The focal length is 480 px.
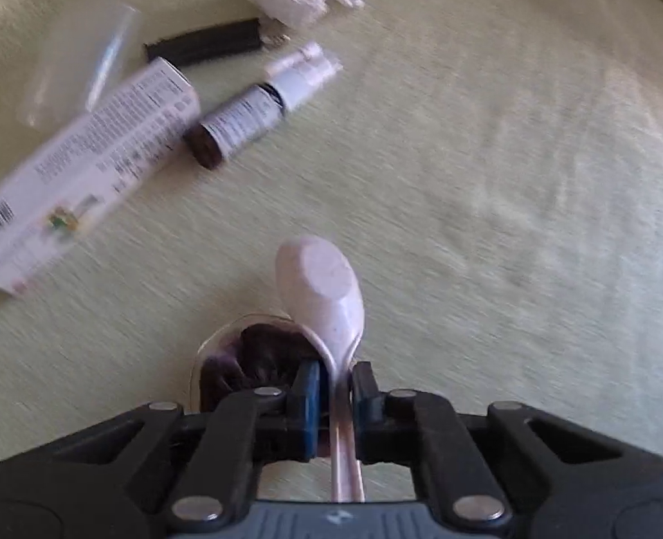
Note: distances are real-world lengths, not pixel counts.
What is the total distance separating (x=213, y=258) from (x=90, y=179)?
69mm

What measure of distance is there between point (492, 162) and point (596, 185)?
0.252 feet

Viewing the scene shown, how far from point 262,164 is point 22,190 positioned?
0.120m

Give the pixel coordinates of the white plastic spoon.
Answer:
(325, 288)

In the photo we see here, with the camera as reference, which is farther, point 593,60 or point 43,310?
point 593,60

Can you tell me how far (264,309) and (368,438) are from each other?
12.4 centimetres

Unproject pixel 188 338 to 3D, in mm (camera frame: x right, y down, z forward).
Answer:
(-64, 31, 209)

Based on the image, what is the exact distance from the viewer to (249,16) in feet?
0.859

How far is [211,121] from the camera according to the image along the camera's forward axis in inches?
8.54

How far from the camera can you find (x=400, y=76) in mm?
267

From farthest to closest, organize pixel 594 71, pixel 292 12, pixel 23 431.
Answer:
pixel 594 71 > pixel 292 12 > pixel 23 431

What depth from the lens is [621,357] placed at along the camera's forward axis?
243mm

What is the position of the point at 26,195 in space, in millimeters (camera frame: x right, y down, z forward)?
(-129, -31, 172)

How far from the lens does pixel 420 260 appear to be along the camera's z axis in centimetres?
23.7

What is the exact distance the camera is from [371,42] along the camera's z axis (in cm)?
27.1

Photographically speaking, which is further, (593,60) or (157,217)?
(593,60)

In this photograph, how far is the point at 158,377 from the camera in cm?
20.1

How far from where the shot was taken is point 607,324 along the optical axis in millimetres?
246
